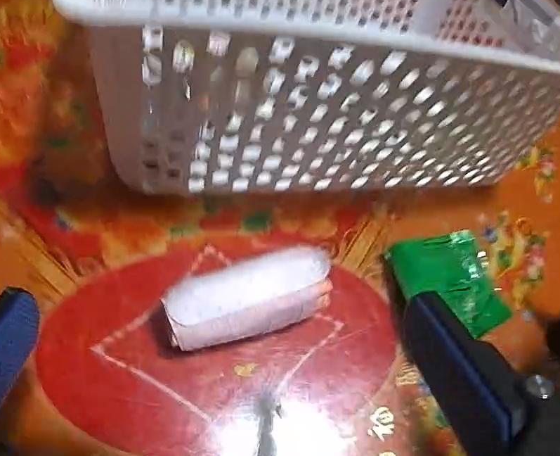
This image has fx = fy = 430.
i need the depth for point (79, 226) 21.7 cm
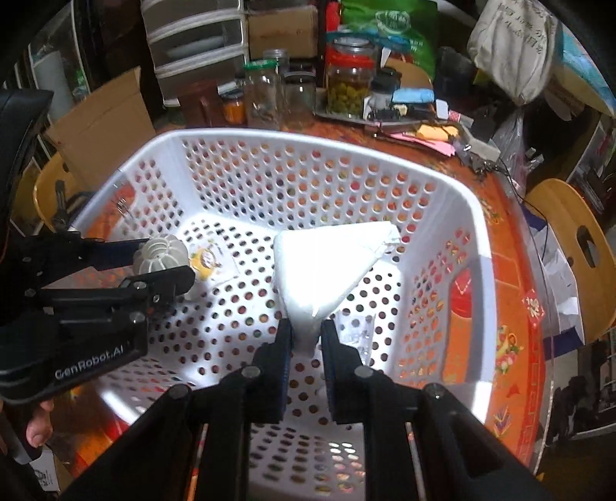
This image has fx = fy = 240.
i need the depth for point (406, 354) 17.5 cm
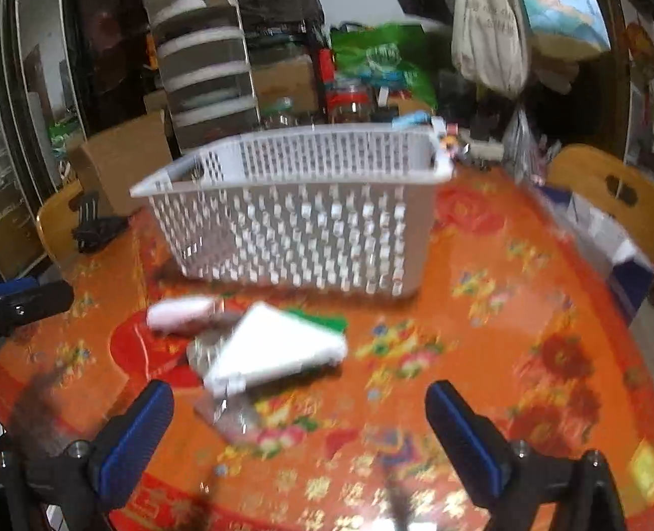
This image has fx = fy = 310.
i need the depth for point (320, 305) 29.2 cm
